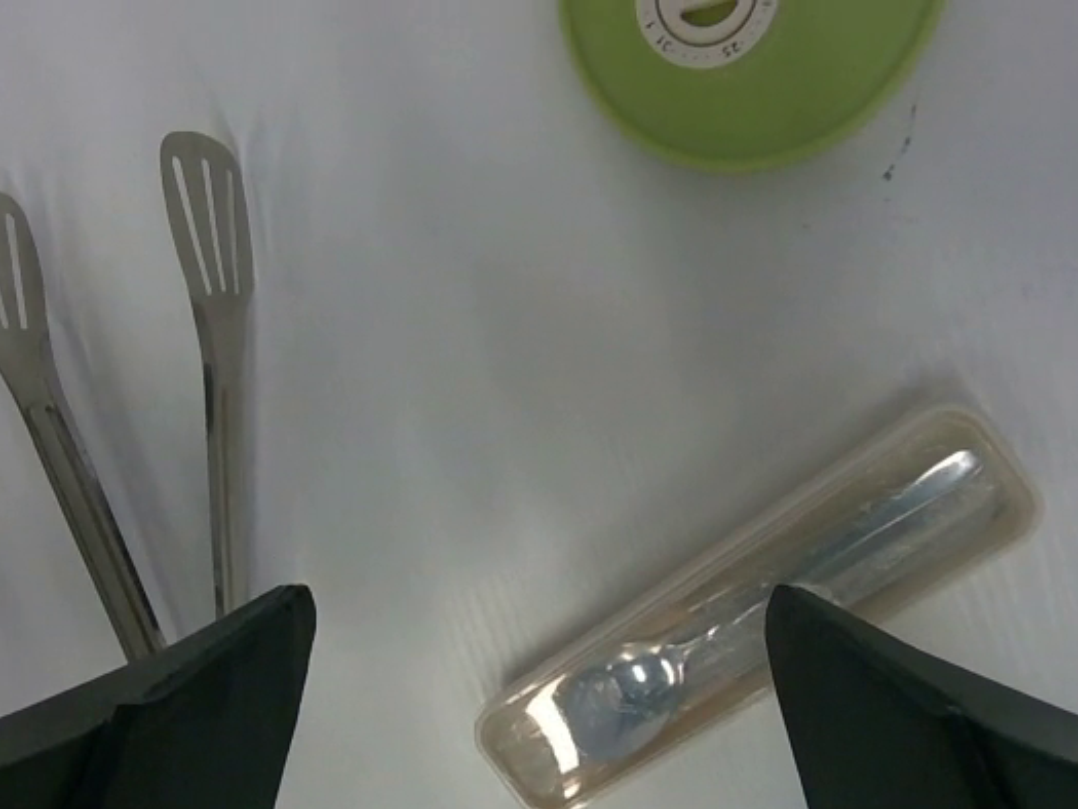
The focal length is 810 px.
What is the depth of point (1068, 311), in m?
0.246
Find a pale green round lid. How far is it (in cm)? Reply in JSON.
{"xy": [754, 50], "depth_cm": 24.5}
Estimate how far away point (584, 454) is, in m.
0.289
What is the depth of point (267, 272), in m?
0.303
